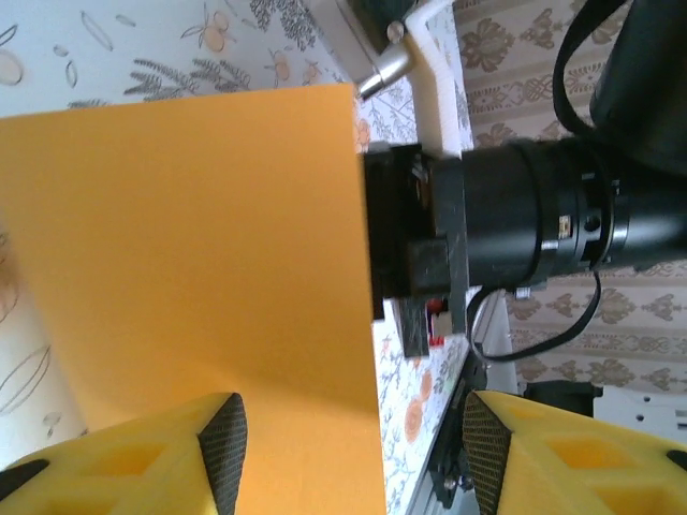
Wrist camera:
I want to know how far the surface at column 245, row 174 is from the camera. (Unit: millimetres) No need to be exact. Leave out the unit.
94
Ranking the surface at column 244, row 179 and the surface at column 589, row 337 by distance from the camera, which comes out farther?
surface at column 589, row 337
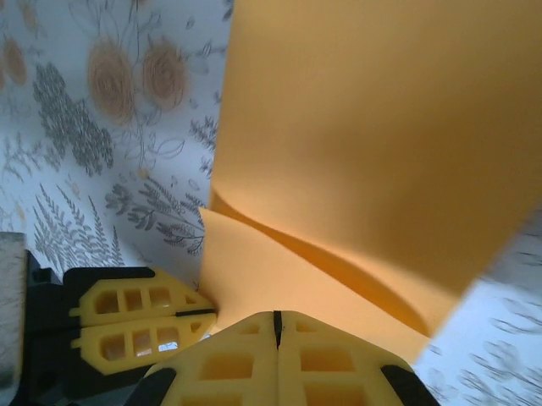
I want to know how far the surface at column 405, row 186 is from the camera. (Unit: millimetres) No need to be exact. Leave out the unit.
100
Ranking the surface at column 191, row 257 and the surface at column 333, row 183 by distance from the camera, which comes out farther?
surface at column 191, row 257
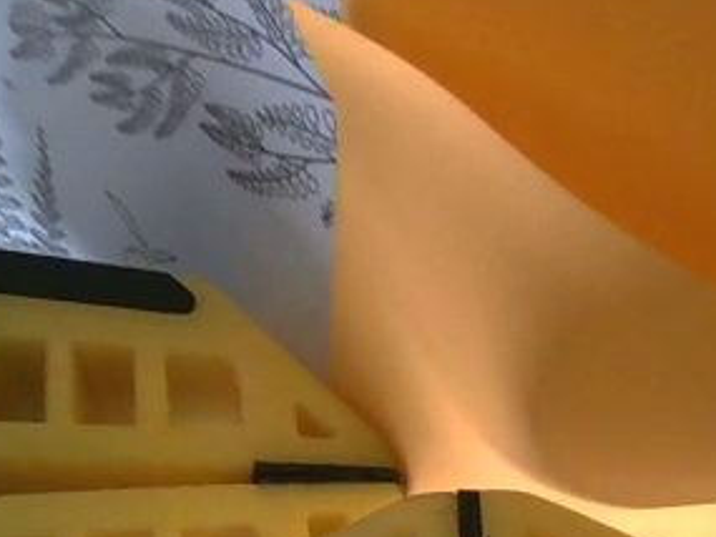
I want to know how far the surface at column 307, row 189 is from the camera. (Unit: millimetres) No need to be exact. Leave out the unit.
131
Ranking the surface at column 629, row 498 and the surface at column 172, row 156 by distance from the camera, which comes out farther?
surface at column 172, row 156
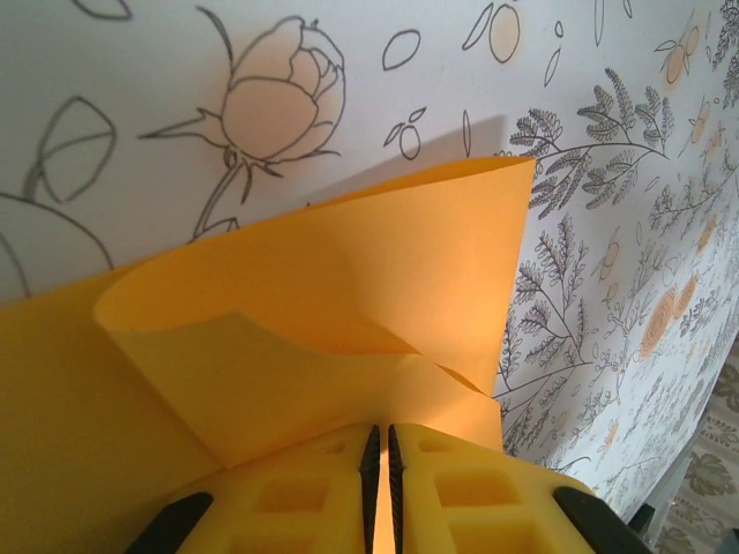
I want to know how far the surface at column 520, row 206 is from the camera. (Unit: millimetres) No need to be exact. Leave out the unit.
102
Ranking the surface at column 403, row 268 and the surface at column 634, row 504 by distance from the camera, which comes out farther?
surface at column 634, row 504
